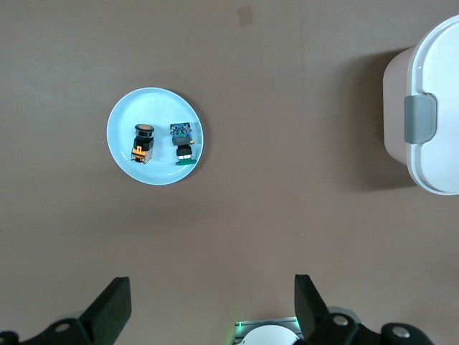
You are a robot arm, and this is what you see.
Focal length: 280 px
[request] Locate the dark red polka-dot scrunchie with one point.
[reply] No dark red polka-dot scrunchie visible
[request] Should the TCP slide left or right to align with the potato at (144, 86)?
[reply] Not in frame
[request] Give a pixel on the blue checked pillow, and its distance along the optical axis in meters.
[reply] Not visible
